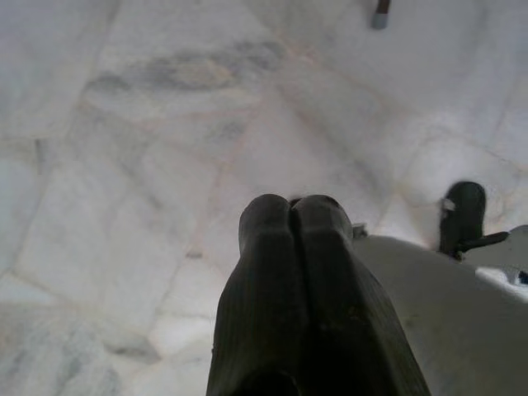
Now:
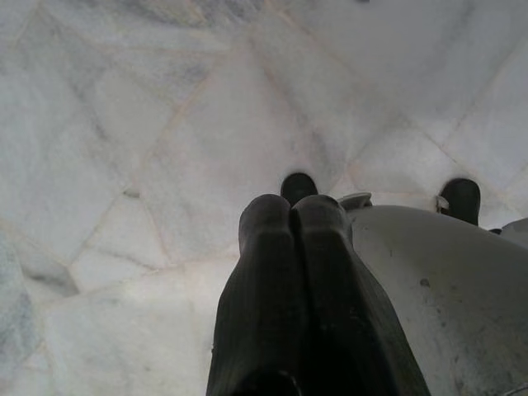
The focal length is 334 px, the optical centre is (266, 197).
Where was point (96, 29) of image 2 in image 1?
[134, 109]
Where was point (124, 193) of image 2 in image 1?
[187, 255]
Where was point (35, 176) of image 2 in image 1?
[102, 256]
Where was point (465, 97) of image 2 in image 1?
[499, 95]
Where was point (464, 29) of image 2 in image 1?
[483, 31]
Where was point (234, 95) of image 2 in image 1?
[274, 142]
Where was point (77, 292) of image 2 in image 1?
[160, 358]
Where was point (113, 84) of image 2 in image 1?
[158, 156]
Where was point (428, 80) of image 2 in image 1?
[458, 87]
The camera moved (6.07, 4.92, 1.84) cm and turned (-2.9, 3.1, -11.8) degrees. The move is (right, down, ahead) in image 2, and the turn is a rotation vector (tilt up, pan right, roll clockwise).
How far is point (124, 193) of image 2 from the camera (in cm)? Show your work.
Same point in image 1: (187, 255)
Lens distortion: small
Without the rotation = (187, 255) rotated by (2.9, -3.1, 11.8) degrees = (160, 219)
Disparity in x = 160 - 124 = 36 px
Pixels from centre = 160 - 266 = -106 px
Depth = (focal length * move right - pixels from centre * move ahead) / disparity = (334 * 6.07 - (-106) * 1.84) / 36 = (2027.38 - (-195.04)) / 36 = 2222.42 / 36 = 61.7 cm
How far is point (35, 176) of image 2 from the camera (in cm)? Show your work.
Same point in image 1: (102, 256)
Lens distortion: small
Without the rotation = (102, 256) rotated by (2.9, -3.1, 11.8) degrees = (73, 203)
Disparity in x = 73 - 35 = 38 px
Pixels from centre = 73 - 266 = -193 px
Depth = (focal length * move right - pixels from centre * move ahead) / disparity = (334 * 6.07 - (-193) * 1.84) / 38 = (2027.38 - (-355.12)) / 38 = 2382.5 / 38 = 62.7 cm
